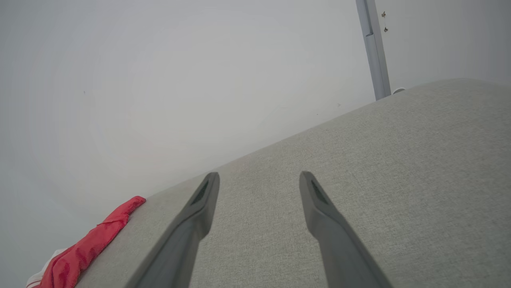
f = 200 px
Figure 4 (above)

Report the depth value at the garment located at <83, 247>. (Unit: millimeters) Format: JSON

{"value_mm": 419}

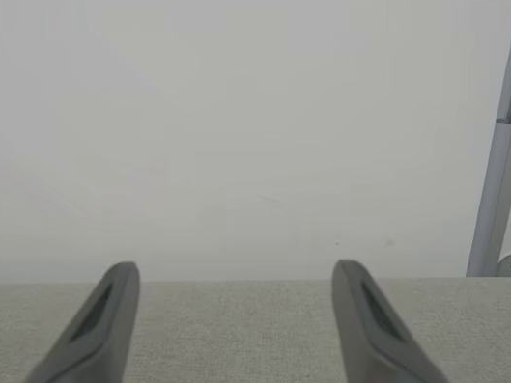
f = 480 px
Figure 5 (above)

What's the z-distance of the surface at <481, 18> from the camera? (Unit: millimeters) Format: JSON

{"value_mm": 528}

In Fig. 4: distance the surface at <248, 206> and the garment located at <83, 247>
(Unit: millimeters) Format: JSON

{"value_mm": 397}

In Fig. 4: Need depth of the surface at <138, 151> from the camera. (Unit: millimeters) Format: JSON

{"value_mm": 676}

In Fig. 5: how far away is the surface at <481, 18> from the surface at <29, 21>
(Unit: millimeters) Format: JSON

{"value_mm": 488}

